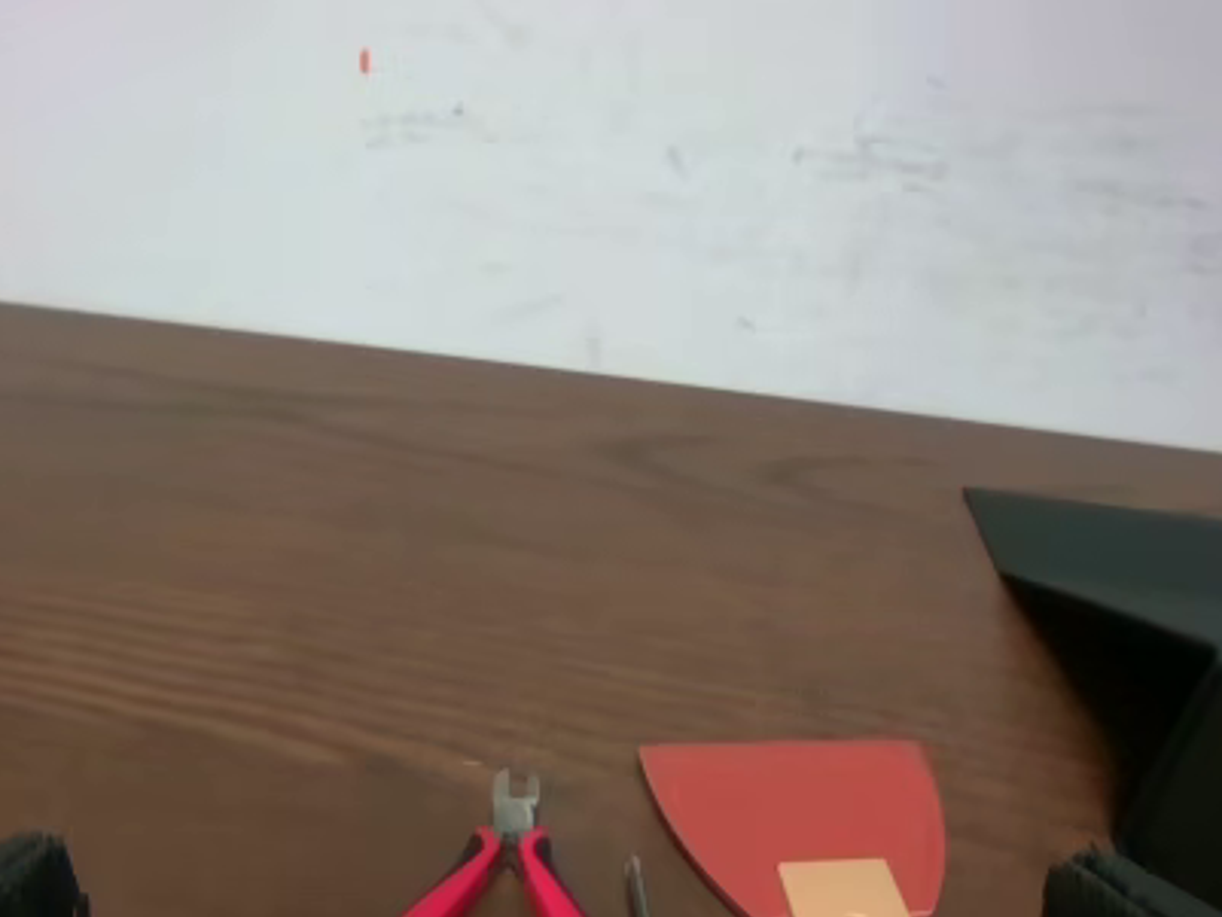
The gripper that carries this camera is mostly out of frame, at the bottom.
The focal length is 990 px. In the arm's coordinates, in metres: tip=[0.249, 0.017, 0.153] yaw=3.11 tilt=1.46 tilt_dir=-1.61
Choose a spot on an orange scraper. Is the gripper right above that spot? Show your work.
Orange scraper: pixel (809, 830)
Spot straight below the gripper: below the image
Error right in the image ≈ 0.086 m
Error up in the image ≈ 0.149 m
Image right, in the arm's axes = (cos(yaw), sin(yaw)) = (cos(3.11), sin(3.11)) = (-1.000, 0.032)
Image up, in the arm's axes = (-sin(yaw), cos(yaw)) = (-0.032, -1.000)
Move = error right × image right + error up × image up = 0.086 × (-1.000, 0.032) + 0.149 × (-0.032, -1.000) = (-0.091, -0.146) m
Target = tip + move = (0.249, 0.017) + (-0.091, -0.146) = (0.158, -0.129) m
Length of the move = √((-0.091)² + (-0.146)²) = 0.172 m
Lined up (within 0.02 m)? 0.172 ≥ 0.02, so no
